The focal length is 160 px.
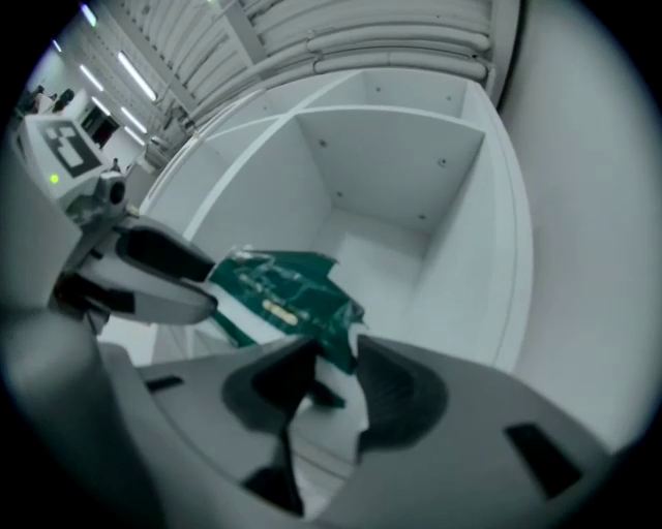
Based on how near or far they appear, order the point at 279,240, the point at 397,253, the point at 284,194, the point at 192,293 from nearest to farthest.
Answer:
the point at 192,293 → the point at 284,194 → the point at 279,240 → the point at 397,253

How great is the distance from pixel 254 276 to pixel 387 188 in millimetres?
249

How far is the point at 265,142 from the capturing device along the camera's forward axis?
17.1 cm

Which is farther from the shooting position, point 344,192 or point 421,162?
point 344,192

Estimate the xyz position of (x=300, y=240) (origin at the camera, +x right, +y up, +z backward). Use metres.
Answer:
(-0.072, 0.044, -0.334)

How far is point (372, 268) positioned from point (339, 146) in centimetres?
23.8

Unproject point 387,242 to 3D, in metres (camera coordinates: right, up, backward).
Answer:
(0.119, 0.040, -0.333)

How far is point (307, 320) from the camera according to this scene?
12.3cm

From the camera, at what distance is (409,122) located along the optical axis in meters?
0.133

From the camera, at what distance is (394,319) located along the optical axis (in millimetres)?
283

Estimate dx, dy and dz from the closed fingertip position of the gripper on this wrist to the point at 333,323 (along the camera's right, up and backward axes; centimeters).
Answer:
(0.7, 0.2, -1.3)

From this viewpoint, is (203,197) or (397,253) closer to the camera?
(397,253)

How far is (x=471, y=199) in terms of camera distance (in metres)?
0.127

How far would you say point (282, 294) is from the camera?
0.132 m

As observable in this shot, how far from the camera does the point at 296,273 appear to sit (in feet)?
0.451

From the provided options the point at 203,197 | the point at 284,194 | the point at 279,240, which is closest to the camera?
the point at 284,194

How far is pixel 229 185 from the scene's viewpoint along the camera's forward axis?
158 mm

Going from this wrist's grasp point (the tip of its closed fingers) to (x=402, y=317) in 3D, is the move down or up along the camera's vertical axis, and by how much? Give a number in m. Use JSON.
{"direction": "down", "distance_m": 0.057}

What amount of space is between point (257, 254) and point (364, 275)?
0.232 m

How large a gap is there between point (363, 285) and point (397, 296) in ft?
0.238

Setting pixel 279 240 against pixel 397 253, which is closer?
pixel 279 240

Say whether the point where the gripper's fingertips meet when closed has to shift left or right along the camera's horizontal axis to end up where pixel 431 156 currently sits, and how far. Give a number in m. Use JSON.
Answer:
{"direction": "right", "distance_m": 0.132}

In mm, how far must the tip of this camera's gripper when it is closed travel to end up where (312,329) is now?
17

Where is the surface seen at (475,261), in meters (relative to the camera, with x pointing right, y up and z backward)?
(0.107, -0.001, -0.094)

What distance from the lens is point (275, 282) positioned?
13.6 cm

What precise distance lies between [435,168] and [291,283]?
229 mm

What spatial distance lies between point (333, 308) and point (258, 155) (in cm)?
21.0
